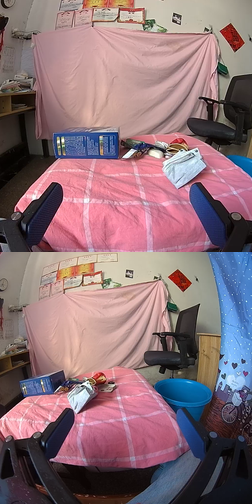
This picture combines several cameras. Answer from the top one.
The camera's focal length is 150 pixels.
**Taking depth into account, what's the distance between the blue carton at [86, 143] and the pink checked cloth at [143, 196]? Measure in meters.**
0.21

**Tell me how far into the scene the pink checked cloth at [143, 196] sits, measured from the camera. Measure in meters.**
0.25

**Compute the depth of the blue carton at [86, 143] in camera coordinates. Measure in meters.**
0.39

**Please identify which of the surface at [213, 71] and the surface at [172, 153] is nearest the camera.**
surface at [172, 153]

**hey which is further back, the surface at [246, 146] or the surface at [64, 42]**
surface at [246, 146]

